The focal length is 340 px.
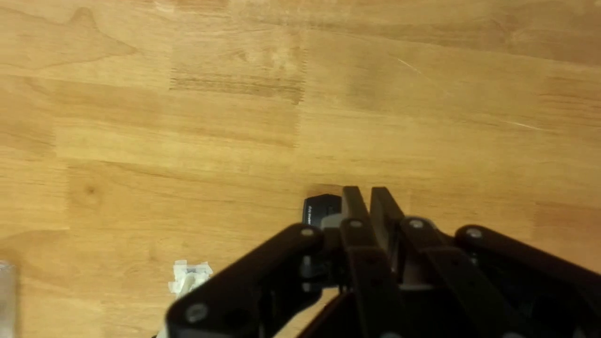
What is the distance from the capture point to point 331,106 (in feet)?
1.183

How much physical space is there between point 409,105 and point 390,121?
0.084 ft

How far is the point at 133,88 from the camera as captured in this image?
34.7 cm

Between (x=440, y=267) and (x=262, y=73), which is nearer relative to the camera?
(x=440, y=267)

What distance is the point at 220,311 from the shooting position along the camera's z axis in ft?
0.278

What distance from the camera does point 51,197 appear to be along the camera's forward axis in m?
0.357

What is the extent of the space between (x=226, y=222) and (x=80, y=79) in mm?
204

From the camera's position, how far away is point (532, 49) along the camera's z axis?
14.38 inches

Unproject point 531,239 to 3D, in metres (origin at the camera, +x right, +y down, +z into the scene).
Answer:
(0.263, 0.079, 0.395)

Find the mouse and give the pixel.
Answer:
(320,209)

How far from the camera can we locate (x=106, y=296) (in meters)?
0.376

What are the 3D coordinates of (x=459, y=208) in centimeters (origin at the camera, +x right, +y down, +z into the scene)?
(17.6, 4.3, 38.4)

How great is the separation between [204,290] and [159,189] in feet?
0.978

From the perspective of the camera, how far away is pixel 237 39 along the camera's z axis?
346 millimetres

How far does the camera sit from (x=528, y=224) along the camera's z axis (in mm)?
392

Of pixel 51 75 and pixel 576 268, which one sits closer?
pixel 576 268

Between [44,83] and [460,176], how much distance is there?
0.440 meters

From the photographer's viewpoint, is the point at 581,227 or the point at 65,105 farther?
the point at 581,227
